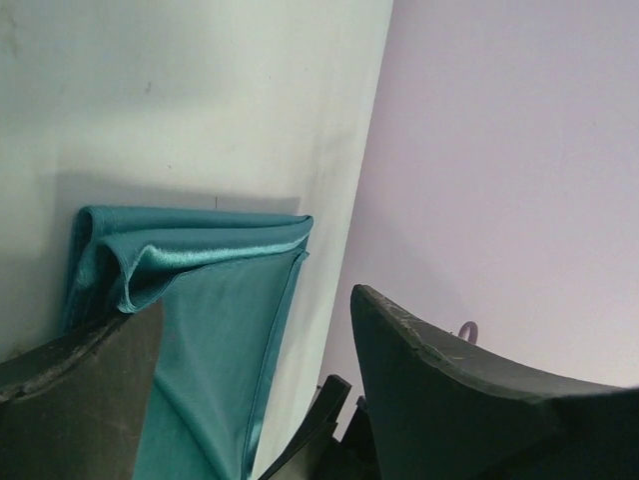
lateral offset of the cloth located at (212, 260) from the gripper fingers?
That's 0.6 inches left.
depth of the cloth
It's roughly 6.8 inches from the lens.
